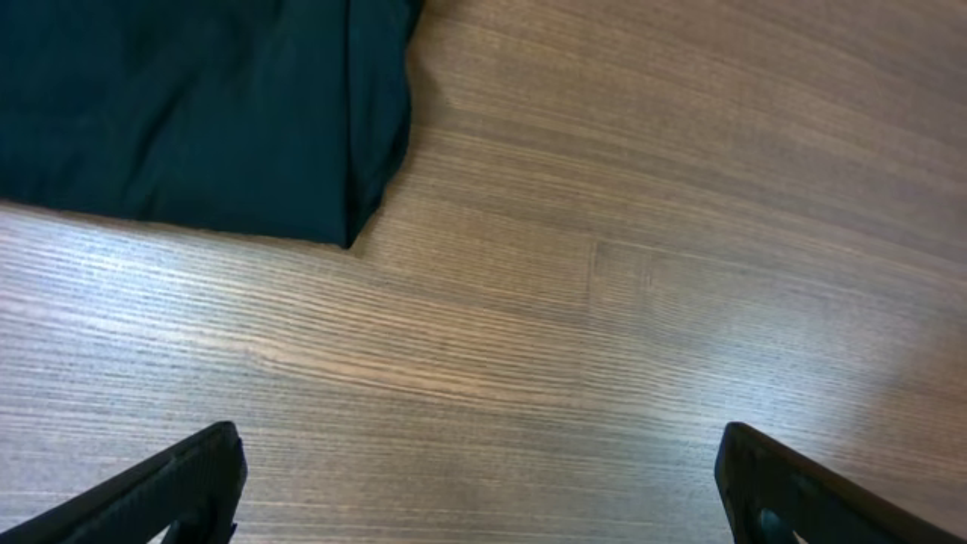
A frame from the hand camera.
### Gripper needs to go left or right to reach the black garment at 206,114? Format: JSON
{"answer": "left"}

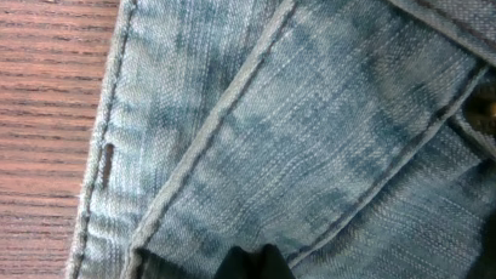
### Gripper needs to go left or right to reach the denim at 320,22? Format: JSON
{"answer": "right"}

